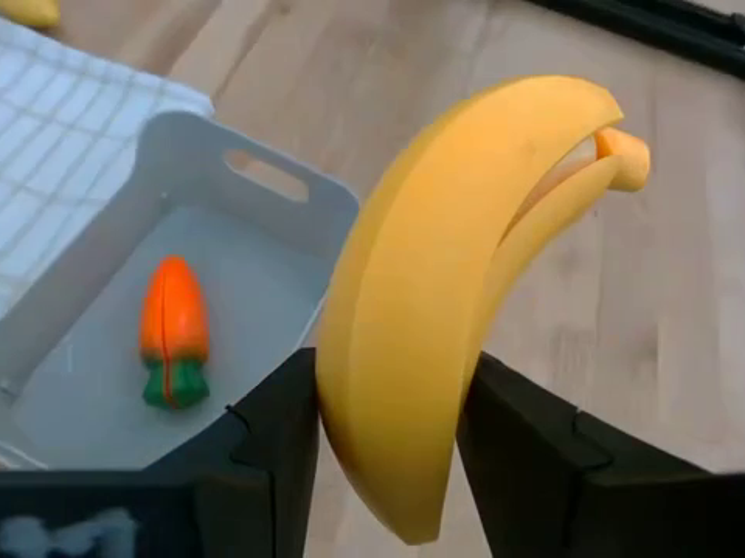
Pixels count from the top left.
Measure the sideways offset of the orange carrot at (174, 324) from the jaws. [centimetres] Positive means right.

-10

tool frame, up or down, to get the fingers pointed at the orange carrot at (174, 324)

down

